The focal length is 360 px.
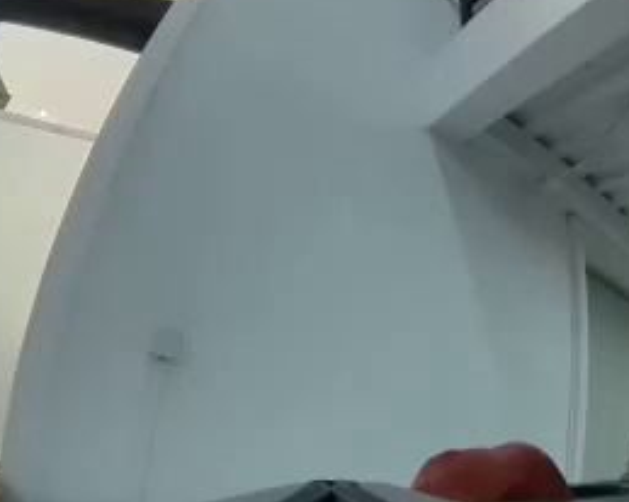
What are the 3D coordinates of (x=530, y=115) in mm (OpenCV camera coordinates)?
(1052, -699, 1641)

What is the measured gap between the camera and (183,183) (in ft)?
3.53

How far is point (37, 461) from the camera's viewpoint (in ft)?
2.26

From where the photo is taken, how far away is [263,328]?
1035 mm

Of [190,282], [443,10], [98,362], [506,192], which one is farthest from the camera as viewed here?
[443,10]

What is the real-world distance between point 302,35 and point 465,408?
1634 mm

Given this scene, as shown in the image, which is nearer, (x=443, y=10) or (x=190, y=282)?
(x=190, y=282)

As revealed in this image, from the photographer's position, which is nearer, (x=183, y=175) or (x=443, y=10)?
(x=183, y=175)

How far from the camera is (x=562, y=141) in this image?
1.73m

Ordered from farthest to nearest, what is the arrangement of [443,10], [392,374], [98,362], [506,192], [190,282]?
[443,10] → [506,192] → [392,374] → [190,282] → [98,362]

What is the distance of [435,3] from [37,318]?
8.278 feet

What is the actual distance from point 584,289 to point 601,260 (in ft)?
2.29

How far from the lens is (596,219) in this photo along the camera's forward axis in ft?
6.30

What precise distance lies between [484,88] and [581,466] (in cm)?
185.3

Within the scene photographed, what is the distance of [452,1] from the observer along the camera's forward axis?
2.14m

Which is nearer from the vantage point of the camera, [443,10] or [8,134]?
[8,134]

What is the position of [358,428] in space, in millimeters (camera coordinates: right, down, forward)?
(137, 548, 1044)

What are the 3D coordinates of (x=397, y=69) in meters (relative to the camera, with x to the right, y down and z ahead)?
(0.374, -0.850, 1.627)

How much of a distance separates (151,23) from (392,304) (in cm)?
156.0

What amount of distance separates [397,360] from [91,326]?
3.077 feet

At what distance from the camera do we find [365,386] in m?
1.10

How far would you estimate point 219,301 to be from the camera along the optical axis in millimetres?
1012

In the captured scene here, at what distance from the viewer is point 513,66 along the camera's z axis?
121.7 cm
